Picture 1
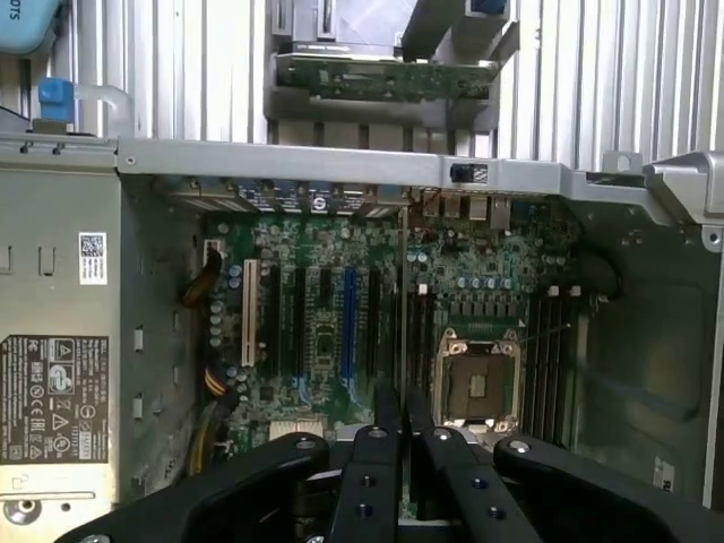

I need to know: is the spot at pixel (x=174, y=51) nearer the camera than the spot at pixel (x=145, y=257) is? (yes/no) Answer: No
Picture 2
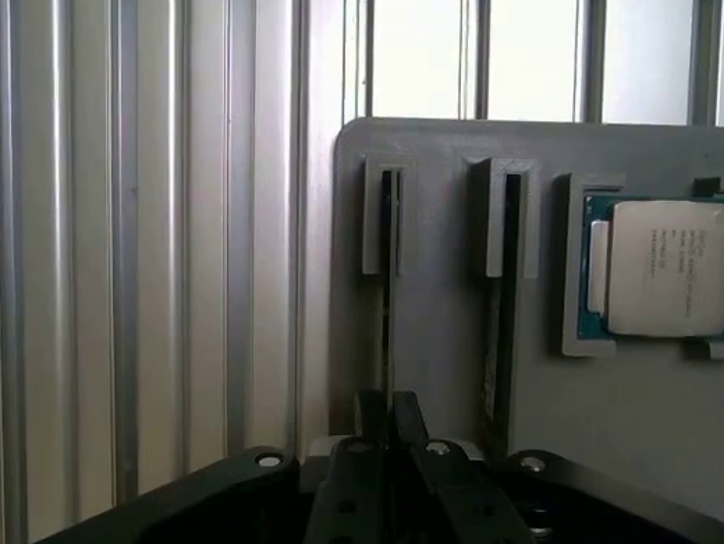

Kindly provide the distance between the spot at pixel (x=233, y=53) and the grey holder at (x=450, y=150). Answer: 8.2 cm
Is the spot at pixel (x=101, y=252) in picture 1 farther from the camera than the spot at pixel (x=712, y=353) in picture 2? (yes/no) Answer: Yes
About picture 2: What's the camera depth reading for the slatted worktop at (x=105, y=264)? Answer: 18.7 cm
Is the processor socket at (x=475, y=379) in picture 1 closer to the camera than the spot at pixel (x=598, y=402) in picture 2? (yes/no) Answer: No
